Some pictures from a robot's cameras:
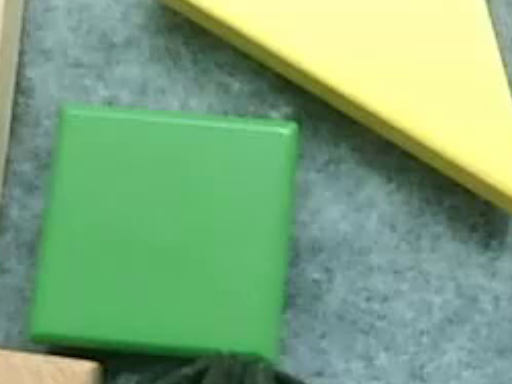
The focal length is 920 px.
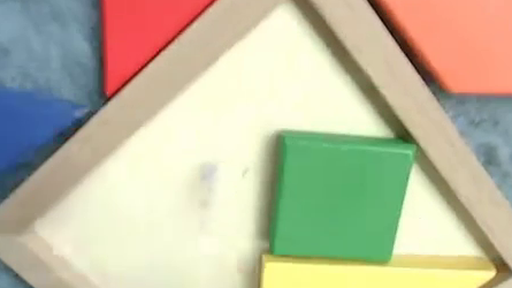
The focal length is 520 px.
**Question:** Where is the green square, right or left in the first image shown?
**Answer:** left

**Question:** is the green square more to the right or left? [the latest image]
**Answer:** right

